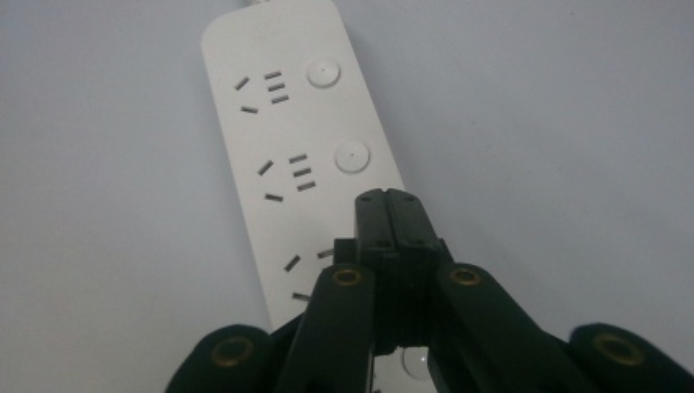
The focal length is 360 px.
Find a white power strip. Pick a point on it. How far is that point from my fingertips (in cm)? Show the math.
Where the fingertips would meet: at (374, 217), depth: about 11.2 cm
White power strip: at (287, 140), depth: about 15.2 cm
Forward = object depth - fingertip depth = 15.2 - 11.2 = 4.0 cm
Right of the fingertips: about -3.4 cm
Down from the fingertips: about -3.1 cm
Distance = sqrt(forward^2 + right^2 + down^2) = sqrt(4.0^2 + (-3.4)^2 + (-3.1)^2) = 6.1 cm
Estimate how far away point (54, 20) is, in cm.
20.6
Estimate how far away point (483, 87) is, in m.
0.190
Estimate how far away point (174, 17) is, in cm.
20.5
